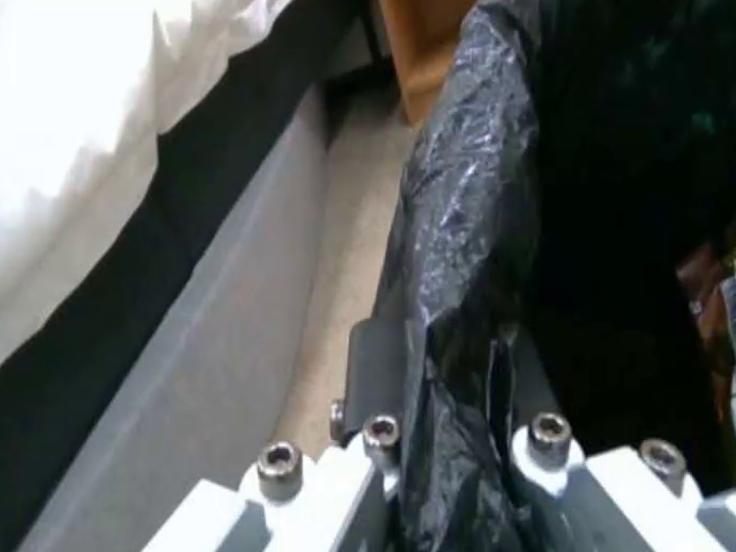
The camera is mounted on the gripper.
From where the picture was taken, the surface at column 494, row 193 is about 102 mm away.
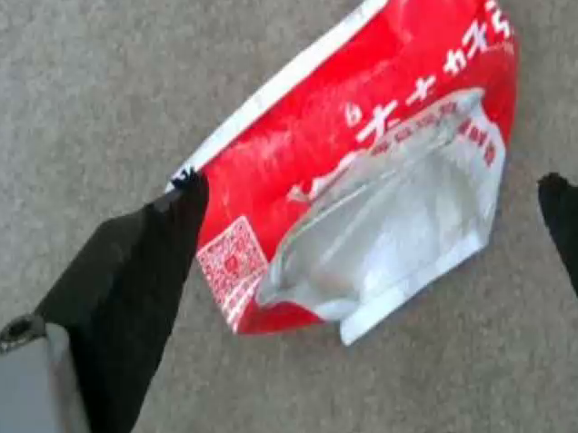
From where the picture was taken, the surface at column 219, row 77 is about 227 mm away.
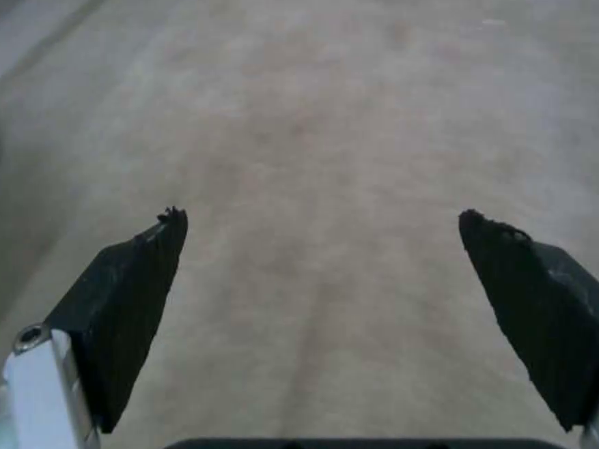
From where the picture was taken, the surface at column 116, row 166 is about 408 mm away.
